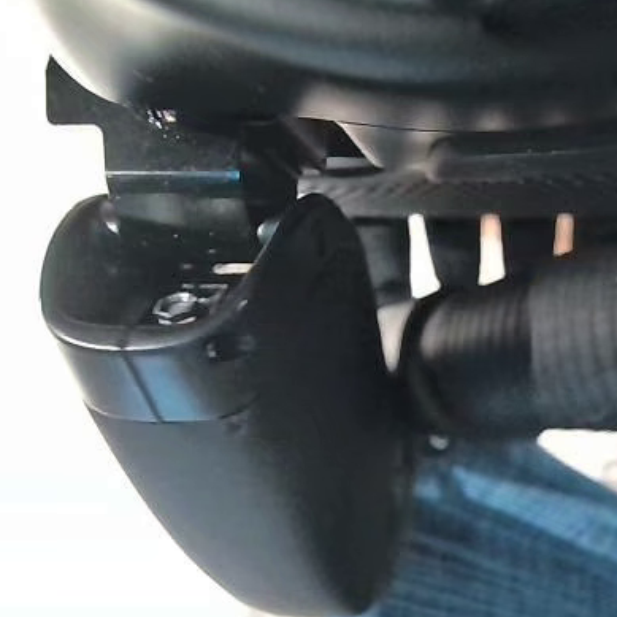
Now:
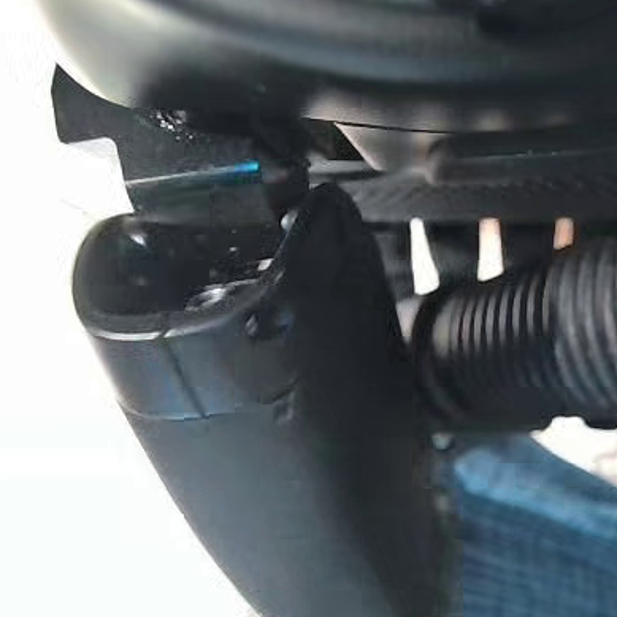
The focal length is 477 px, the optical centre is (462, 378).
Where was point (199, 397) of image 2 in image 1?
moved
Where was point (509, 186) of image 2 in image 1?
on the gripper
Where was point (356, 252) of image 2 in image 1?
on the gripper
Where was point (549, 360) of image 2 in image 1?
moved
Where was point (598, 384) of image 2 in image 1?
moved
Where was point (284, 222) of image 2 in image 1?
moved
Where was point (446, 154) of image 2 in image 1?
on the gripper
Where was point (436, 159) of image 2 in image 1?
on the gripper
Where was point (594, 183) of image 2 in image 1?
on the gripper
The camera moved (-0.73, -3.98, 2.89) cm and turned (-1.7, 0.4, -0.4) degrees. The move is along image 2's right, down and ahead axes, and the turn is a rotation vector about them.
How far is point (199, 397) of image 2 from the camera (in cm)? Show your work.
Match in image 1: it moved, so can't triangulate
Depth: about 5.4 cm
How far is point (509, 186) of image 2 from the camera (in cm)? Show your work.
Match in image 1: it moves with the camera, so can't triangulate
Depth: about 7.3 cm
